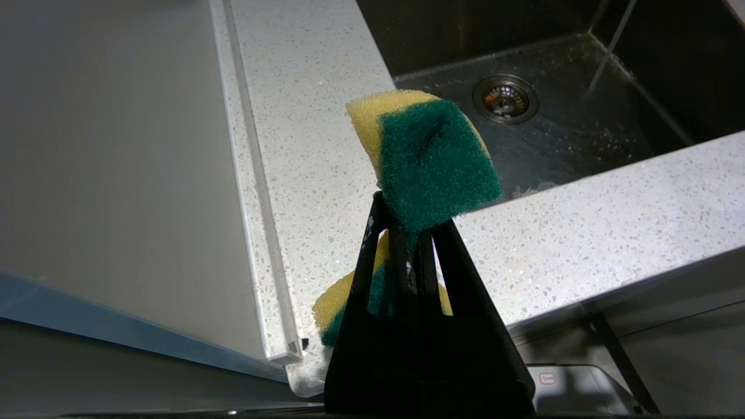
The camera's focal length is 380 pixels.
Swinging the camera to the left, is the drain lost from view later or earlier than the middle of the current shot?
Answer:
earlier
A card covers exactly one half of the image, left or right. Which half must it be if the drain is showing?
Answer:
left
